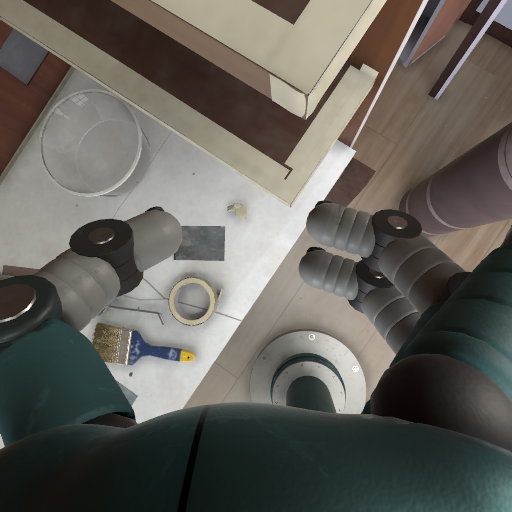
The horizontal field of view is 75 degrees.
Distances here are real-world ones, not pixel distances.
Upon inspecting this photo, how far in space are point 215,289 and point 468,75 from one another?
1.46 meters

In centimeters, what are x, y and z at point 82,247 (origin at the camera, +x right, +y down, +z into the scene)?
(-5.7, -0.3, 11.0)

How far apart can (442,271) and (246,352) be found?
4.678 feet

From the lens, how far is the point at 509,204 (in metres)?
0.78

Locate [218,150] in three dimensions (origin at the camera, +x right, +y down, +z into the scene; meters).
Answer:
(-0.052, -0.147, 0.464)

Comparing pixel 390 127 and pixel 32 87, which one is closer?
pixel 32 87

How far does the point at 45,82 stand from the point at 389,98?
128.7cm

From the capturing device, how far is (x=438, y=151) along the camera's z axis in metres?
1.41

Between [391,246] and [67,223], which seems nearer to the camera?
[391,246]

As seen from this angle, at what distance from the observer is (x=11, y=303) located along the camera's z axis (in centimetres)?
9.0

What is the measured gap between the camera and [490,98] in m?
1.39

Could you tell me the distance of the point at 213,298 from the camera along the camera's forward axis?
682 mm

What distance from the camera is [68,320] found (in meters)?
0.10

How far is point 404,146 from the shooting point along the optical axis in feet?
4.66

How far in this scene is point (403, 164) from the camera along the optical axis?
1419 millimetres

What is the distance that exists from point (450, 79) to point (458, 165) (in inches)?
24.24

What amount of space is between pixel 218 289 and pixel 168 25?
22.30 inches

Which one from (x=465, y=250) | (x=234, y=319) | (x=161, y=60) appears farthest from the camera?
(x=465, y=250)

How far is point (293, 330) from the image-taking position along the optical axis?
1423 mm

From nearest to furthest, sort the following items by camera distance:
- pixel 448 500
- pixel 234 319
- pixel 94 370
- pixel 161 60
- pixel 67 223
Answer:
pixel 448 500 → pixel 94 370 → pixel 161 60 → pixel 234 319 → pixel 67 223

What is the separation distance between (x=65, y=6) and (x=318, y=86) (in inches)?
21.53

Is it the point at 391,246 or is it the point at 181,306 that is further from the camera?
the point at 181,306

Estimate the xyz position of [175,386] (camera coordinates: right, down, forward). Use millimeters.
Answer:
(-171, 277, 709)
